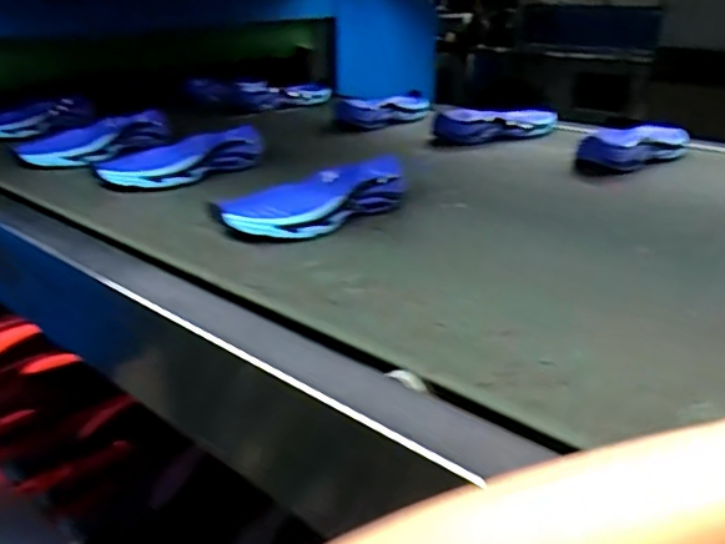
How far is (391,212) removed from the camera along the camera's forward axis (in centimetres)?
66.3

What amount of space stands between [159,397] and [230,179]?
19.20 inches

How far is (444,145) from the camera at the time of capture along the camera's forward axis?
94.7 centimetres

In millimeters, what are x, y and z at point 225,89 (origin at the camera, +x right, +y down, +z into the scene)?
(-238, -317, 1221)

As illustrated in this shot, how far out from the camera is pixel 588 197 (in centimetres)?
72.3

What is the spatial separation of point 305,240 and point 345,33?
2.696 feet

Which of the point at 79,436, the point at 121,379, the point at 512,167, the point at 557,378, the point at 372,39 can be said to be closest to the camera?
the point at 557,378

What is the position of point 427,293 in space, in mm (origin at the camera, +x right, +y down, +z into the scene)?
(47, 16, 505)

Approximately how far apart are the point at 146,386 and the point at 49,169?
1.470ft

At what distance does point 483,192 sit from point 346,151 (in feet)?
0.81

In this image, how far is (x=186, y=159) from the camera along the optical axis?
765 millimetres

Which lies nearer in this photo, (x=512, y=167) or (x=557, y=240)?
(x=557, y=240)

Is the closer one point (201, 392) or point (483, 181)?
point (483, 181)

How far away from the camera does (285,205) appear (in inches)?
25.50

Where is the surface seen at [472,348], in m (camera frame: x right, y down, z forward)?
(0.068, 0.047, 0.432)

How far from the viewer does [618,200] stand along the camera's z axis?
0.71 meters

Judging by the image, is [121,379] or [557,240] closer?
[557,240]

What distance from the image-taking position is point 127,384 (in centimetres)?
113.7

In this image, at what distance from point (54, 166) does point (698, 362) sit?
26.83 inches

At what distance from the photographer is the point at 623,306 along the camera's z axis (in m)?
0.49

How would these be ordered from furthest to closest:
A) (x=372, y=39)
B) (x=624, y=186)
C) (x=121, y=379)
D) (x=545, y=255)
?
(x=372, y=39) → (x=121, y=379) → (x=624, y=186) → (x=545, y=255)

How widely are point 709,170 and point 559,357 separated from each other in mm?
479

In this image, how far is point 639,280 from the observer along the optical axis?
527 millimetres
